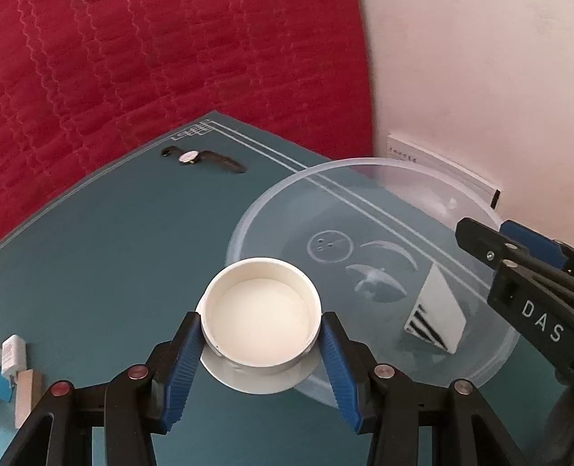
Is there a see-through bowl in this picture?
Yes, there is a large clear bowl on the right side.
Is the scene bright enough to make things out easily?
Yes, the scene is well lit and the main objects are easy to see.
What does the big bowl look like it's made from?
It seems to be made of clear plastic or glass.
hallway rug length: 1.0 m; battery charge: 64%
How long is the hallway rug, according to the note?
1.0 m
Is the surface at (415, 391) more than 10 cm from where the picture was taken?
No
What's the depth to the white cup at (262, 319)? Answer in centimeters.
11.6 cm
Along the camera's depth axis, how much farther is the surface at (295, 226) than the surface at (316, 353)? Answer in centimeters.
13.3 cm
